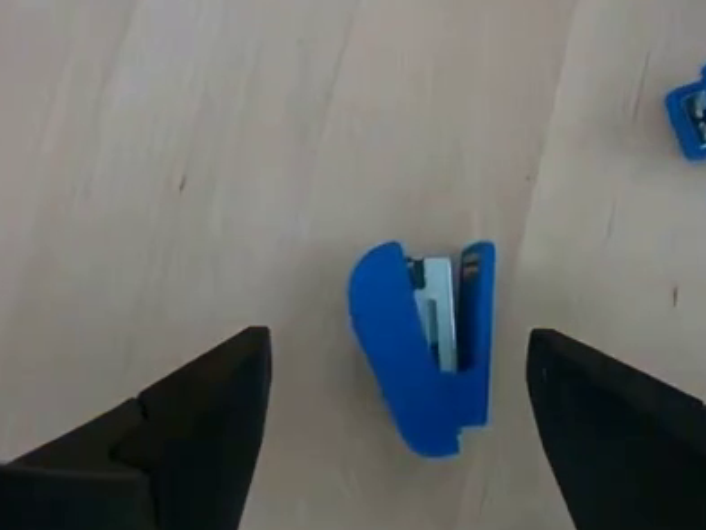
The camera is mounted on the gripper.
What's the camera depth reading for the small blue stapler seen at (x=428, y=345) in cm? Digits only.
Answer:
10.5
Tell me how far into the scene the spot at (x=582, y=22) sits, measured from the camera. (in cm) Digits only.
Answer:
12.6
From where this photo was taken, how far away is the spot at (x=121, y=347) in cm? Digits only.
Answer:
11.8
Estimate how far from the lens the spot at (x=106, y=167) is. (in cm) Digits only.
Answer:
12.0
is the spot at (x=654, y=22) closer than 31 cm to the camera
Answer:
yes
